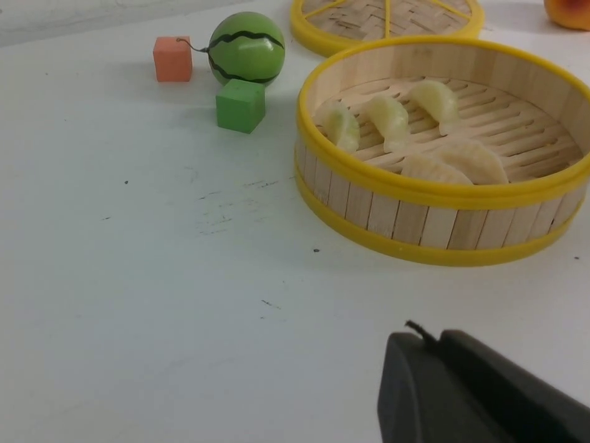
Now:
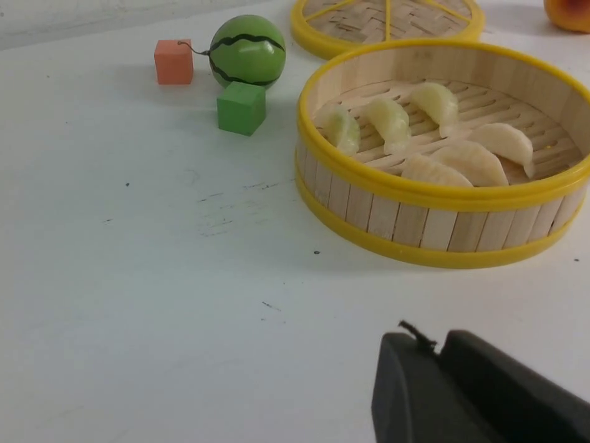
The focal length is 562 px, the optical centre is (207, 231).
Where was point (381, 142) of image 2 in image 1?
[380, 140]
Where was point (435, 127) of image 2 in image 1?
[434, 125]
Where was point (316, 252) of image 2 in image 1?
[316, 250]
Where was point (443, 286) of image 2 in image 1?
[443, 284]
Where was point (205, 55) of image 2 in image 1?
[204, 52]
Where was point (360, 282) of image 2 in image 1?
[360, 280]
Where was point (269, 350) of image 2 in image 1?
[268, 349]
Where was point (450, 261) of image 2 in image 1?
[450, 259]
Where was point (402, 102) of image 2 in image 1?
[402, 100]
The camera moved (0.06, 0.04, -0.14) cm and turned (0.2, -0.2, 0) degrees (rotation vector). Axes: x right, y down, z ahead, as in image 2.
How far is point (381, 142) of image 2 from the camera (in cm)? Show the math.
Match in image 1: (380, 140)
Lens distortion: small
Corrected for the turn = (380, 140) rotated by (-0.2, 0.2, 0) degrees = (382, 142)
Parallax in x = 382 - 381 = 1 px, too small to triangulate
Depth by eye ≈ 45.7 cm
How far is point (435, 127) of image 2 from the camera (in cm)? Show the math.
Match in image 1: (434, 125)
Lens distortion: small
Corrected for the turn = (434, 125) rotated by (-0.2, 0.2, 0) degrees = (436, 127)
Parallax in x = 436 - 435 = 1 px, too small to triangulate
Depth by eye ≈ 47.1 cm
